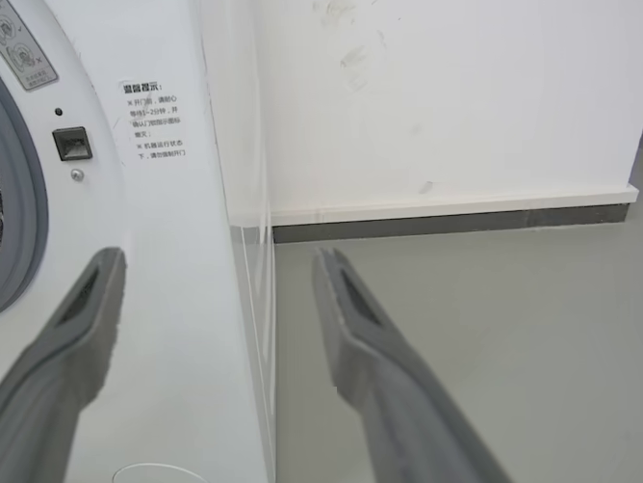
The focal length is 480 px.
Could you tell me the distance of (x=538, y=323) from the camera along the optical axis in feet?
2.749

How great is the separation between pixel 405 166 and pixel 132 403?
705 millimetres

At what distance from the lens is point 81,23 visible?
0.230m

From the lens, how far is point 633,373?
2.474ft

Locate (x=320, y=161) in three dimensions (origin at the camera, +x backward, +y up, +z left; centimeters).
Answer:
(-94.3, 15.7, 0.6)

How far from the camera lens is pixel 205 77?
10.17 inches

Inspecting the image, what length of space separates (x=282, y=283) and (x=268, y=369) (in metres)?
0.376

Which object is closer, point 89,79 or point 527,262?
point 89,79

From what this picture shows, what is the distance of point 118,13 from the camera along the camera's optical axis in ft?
0.757

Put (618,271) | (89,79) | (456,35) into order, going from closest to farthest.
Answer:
(89,79), (456,35), (618,271)

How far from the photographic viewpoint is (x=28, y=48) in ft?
0.822

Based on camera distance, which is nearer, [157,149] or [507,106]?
[157,149]

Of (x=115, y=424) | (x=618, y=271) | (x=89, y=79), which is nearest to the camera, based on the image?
(x=89, y=79)

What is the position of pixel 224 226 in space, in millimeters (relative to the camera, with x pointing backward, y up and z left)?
(-311, 11, 64)

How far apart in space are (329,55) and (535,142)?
0.409 metres

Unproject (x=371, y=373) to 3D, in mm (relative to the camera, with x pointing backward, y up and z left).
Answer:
(-84, -22, -8)

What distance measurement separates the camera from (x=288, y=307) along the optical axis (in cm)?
87.3

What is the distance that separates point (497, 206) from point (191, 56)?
85.9 centimetres

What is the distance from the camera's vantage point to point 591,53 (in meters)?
0.868

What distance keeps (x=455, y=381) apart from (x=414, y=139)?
43.5cm

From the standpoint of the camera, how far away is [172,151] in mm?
276

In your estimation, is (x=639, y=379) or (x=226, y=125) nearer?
(x=226, y=125)

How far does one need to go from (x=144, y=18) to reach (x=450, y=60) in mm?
717
